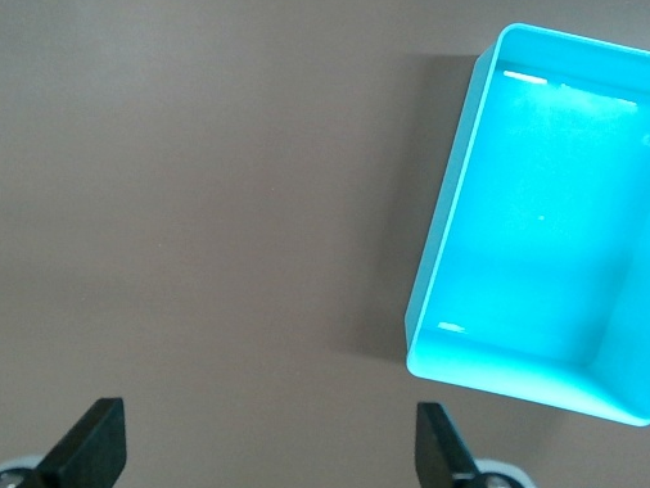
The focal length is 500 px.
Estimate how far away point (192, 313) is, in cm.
57.6
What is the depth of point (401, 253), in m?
0.548
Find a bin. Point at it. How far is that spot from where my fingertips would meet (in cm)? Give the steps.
Where the fingertips would meet: at (274, 412), depth ≈ 16.4 cm
Bin: at (555, 287), depth ≈ 54.6 cm
Forward = object depth − fingertip depth = 54.6 − 16.4 = 38.2 cm
Right of the fingertips ≈ 28.5 cm
Down from the fingertips ≈ 0.1 cm
Total distance = √(forward² + right² + down²) = √(38.2² + 28.5² + 0.1²) = 47.7 cm
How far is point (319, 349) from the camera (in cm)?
57.6
